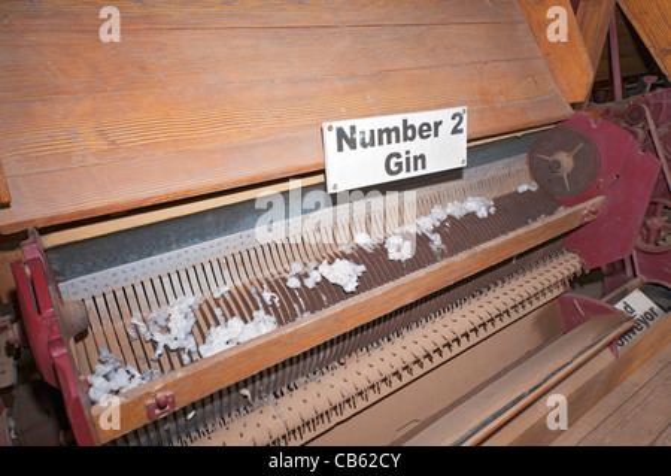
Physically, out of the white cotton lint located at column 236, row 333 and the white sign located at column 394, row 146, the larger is the white sign.
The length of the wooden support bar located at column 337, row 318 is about 1.37m.
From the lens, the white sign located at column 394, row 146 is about 1.43m away.
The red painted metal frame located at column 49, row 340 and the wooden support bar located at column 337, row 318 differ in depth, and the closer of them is the red painted metal frame.
